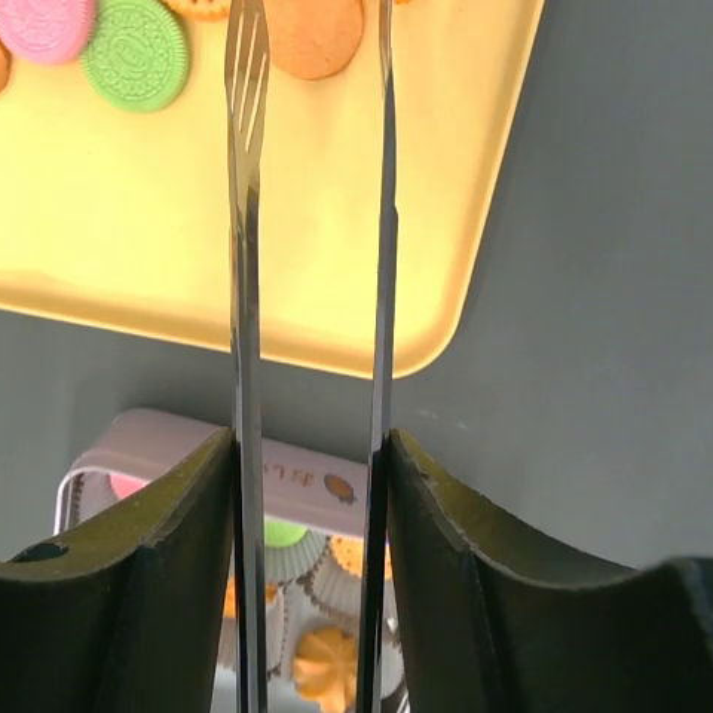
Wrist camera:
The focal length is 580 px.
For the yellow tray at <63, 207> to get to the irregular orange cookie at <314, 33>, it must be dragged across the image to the right.
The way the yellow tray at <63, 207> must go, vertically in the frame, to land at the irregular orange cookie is up.
